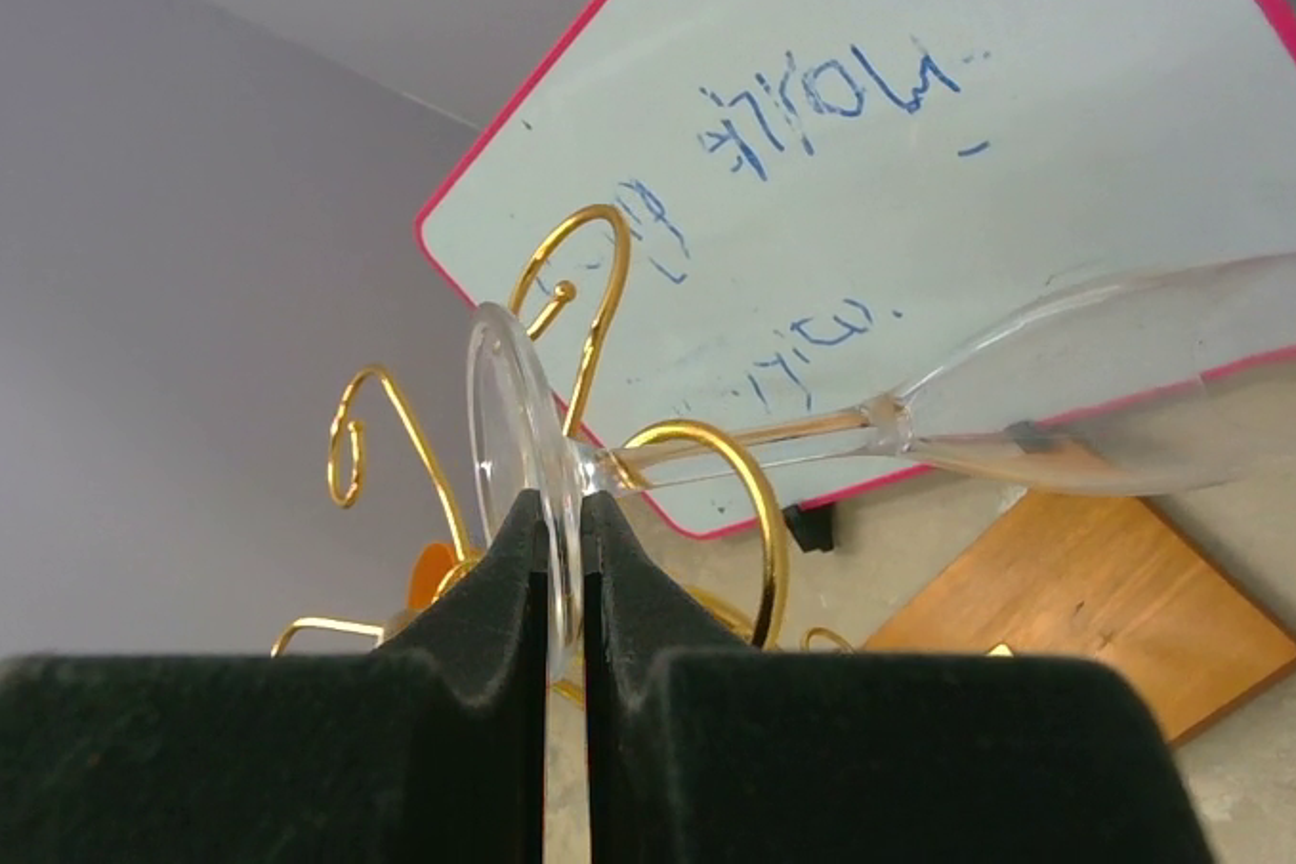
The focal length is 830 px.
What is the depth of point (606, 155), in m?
0.43
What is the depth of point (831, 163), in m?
0.37
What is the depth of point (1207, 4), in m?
0.27
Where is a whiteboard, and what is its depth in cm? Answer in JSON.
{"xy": [913, 134], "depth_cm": 34.8}
